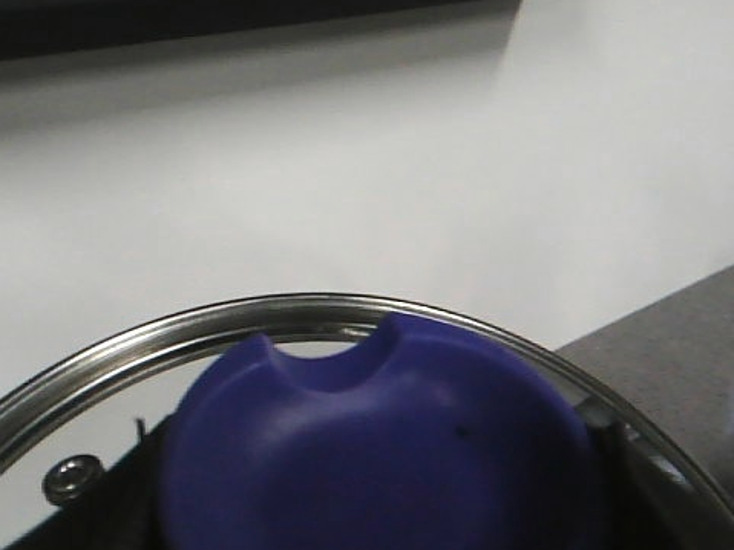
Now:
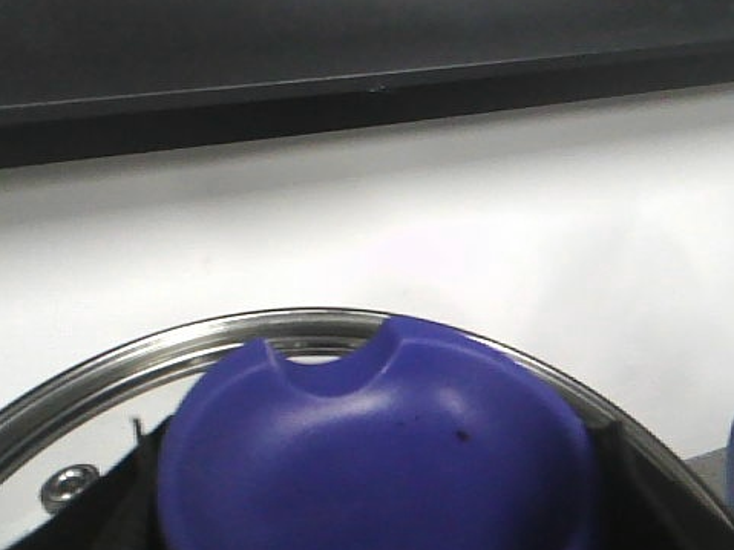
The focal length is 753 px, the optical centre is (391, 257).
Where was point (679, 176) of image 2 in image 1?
[409, 114]
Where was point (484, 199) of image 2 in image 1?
[189, 149]
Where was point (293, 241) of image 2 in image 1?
out of view
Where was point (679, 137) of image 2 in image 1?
[404, 71]
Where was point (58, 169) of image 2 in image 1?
out of view
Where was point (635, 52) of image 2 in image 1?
out of view
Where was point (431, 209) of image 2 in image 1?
[121, 163]
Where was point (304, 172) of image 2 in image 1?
out of view
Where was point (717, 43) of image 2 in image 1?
out of view
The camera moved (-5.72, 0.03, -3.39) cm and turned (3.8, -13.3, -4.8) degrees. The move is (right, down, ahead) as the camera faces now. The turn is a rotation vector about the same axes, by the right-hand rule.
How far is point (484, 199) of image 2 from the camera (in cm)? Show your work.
Match in image 1: (189, 149)
Lens distortion: small
Without the rotation = (189, 149) rotated by (-3.8, 13.3, 4.8) degrees = (376, 194)
Parallax in x = 376 - 484 = -108 px
Pixels from centre = 376 - 391 = -15 px
Depth = (focal length × move right - pixels from centre × move ahead) / parallax = (753 × (-5.72) - (-15) × (-3.39)) / (-108) = (-4307.16 - 50.85) / (-108) = -4358.01 / (-108) = 40.4 cm
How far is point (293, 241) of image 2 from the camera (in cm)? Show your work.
Match in image 1: out of view, so can't triangulate
Depth ≈ 36.9 cm
